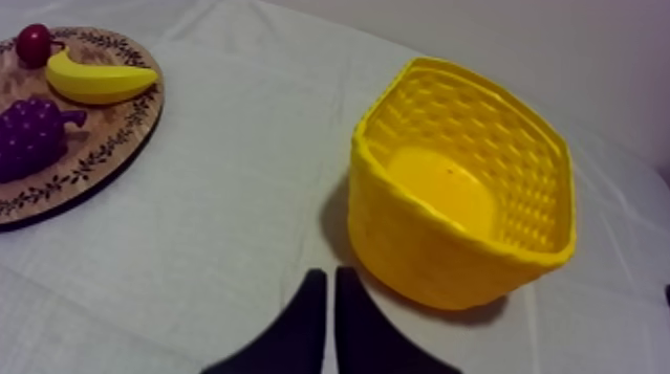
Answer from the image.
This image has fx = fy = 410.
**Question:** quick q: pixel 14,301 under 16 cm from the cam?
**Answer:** no

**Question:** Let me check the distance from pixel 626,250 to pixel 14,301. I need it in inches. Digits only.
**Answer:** 26.0

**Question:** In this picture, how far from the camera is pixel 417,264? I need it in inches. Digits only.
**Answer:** 10.6

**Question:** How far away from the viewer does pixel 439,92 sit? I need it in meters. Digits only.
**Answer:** 0.394

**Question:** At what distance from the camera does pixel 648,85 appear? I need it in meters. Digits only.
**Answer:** 0.566

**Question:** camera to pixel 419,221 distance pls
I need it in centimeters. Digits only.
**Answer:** 24.3

